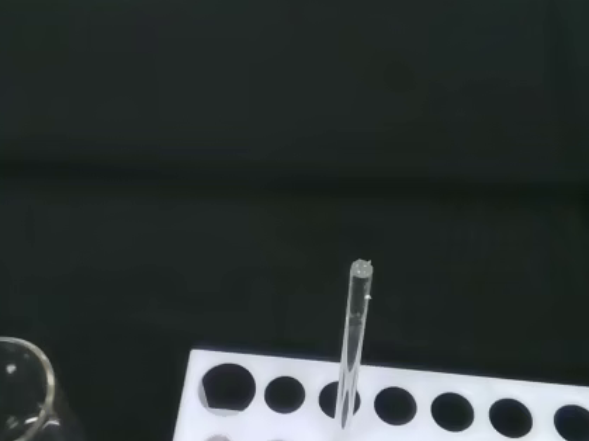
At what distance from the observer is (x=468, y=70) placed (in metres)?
0.71

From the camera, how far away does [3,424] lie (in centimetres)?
50.4

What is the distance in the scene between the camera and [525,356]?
55.9 cm

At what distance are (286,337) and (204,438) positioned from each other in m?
0.14

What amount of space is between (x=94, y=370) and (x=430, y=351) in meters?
0.22

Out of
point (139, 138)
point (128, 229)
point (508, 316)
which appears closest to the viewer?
point (508, 316)

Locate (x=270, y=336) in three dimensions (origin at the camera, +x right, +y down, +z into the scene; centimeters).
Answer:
(-1.6, 7.6, 56.9)

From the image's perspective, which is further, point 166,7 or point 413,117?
point 166,7

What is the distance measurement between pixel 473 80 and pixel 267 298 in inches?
10.27

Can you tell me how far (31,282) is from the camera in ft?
1.95

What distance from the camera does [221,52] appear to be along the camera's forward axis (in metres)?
0.73

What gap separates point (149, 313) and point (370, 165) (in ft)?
0.66

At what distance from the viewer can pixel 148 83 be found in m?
0.71

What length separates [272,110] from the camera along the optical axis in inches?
27.04

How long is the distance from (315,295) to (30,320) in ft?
0.64

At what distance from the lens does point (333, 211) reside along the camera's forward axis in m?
0.63

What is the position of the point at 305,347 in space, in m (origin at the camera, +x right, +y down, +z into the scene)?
(0.007, 0.083, 0.564)

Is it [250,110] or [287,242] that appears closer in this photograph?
[287,242]

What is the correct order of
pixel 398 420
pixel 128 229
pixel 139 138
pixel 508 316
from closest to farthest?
pixel 398 420, pixel 508 316, pixel 128 229, pixel 139 138

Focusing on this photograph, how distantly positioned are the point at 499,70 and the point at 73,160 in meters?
0.35

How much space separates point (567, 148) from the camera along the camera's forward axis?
2.161 feet

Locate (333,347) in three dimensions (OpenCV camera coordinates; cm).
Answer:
(2.5, 8.3, 56.4)
